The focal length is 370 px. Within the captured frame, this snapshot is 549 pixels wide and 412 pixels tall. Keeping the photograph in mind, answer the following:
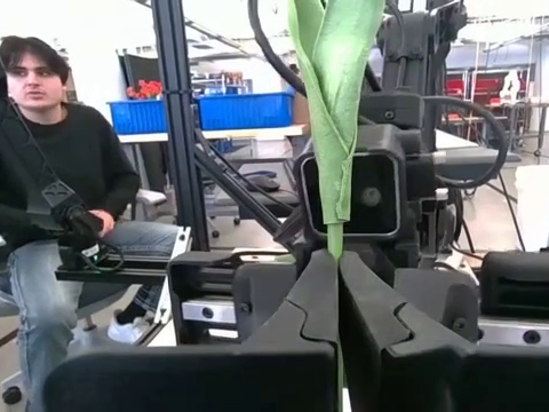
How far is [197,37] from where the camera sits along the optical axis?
480.5cm

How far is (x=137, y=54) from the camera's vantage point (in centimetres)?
382.5

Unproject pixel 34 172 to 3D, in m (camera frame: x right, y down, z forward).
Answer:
(-0.402, -0.057, 0.648)

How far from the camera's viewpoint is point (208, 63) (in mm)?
4828

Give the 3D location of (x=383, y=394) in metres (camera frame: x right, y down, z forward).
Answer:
(0.018, 0.031, 0.060)

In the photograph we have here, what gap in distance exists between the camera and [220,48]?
4.76 metres

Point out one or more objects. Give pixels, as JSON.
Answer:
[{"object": "seated person", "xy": [86, 153]}]

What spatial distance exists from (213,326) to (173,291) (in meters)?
0.03

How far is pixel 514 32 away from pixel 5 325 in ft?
18.98

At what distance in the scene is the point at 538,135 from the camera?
4.41 meters

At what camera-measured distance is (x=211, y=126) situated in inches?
90.86

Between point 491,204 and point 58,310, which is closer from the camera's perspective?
point 58,310

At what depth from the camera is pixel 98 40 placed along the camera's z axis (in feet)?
12.49

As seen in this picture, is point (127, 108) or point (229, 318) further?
point (127, 108)

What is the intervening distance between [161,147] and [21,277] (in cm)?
169.4

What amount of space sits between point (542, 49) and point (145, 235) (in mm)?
5151

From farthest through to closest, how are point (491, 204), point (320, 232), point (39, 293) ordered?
1. point (491, 204)
2. point (39, 293)
3. point (320, 232)

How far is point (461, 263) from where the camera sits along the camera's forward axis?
0.59 metres
